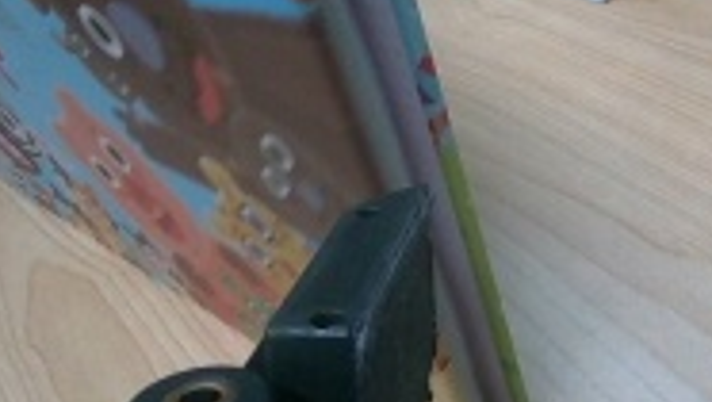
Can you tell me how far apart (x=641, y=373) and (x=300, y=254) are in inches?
3.32

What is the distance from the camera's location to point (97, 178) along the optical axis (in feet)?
0.77

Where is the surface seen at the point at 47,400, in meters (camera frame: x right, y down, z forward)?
(-0.078, 0.052, 0.238)

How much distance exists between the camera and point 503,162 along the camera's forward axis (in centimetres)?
25.4

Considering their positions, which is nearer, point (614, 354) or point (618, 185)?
point (614, 354)

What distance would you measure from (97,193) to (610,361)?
144 mm

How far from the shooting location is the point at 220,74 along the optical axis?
13.0 cm

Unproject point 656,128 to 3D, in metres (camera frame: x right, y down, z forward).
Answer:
(0.093, -0.023, 0.246)

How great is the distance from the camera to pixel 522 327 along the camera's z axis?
208 mm

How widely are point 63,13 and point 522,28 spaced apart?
176 millimetres

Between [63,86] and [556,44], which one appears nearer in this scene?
[63,86]

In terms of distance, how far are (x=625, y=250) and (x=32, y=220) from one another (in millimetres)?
195

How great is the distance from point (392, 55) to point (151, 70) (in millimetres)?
80

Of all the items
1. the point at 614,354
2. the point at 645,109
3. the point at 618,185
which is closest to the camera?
the point at 614,354

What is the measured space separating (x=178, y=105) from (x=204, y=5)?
0.185ft

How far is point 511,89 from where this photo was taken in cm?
28.0

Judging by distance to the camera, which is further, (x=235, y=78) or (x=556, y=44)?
(x=556, y=44)

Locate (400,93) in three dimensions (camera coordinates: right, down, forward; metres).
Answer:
(0.006, -0.013, 0.100)

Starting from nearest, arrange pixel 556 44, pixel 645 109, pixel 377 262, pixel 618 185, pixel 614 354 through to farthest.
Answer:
pixel 377 262, pixel 614 354, pixel 618 185, pixel 645 109, pixel 556 44

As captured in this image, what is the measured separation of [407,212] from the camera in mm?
93

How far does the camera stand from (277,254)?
7.09 inches

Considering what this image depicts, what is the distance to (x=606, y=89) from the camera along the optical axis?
26.6 cm

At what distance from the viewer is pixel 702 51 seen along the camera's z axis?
266mm
